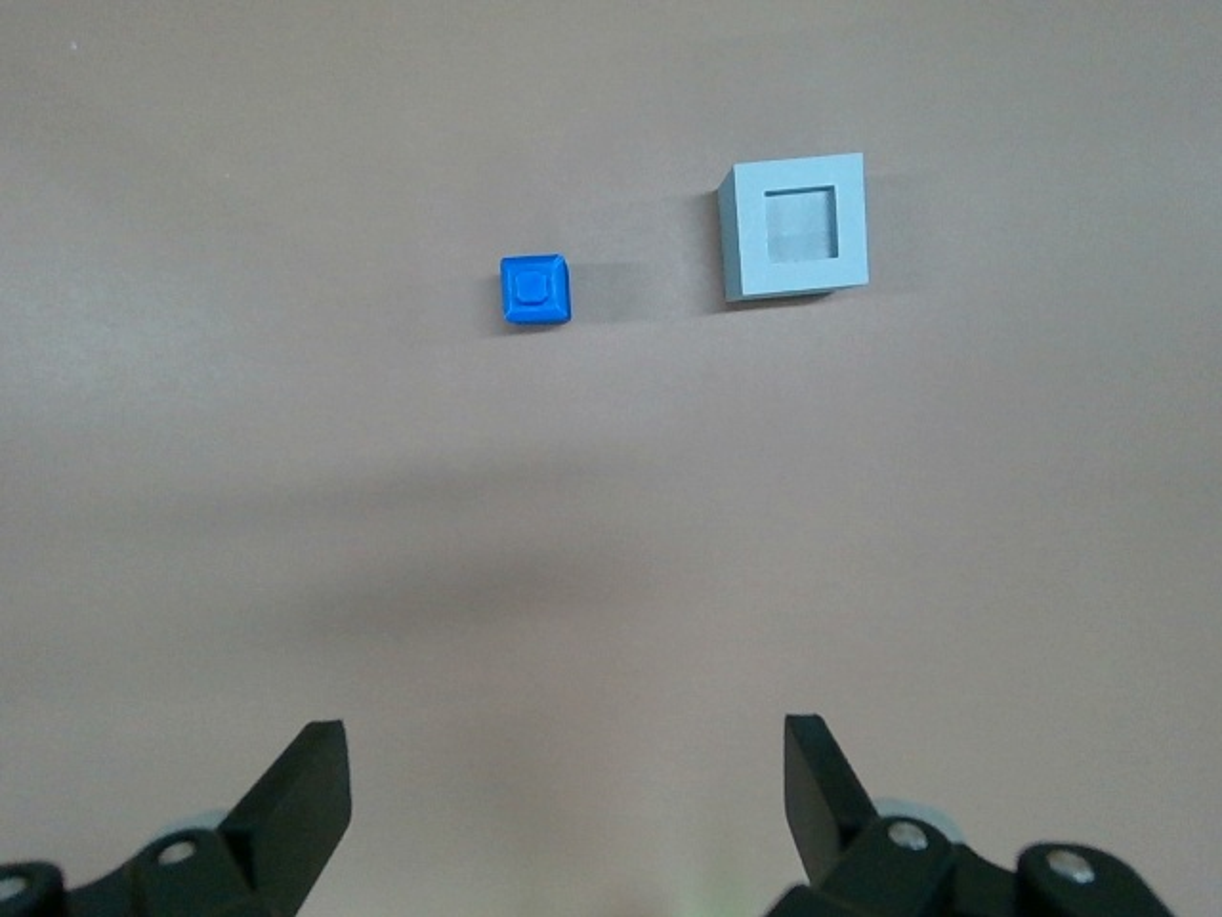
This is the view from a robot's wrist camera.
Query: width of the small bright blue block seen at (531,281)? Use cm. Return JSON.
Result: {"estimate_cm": 4.6}
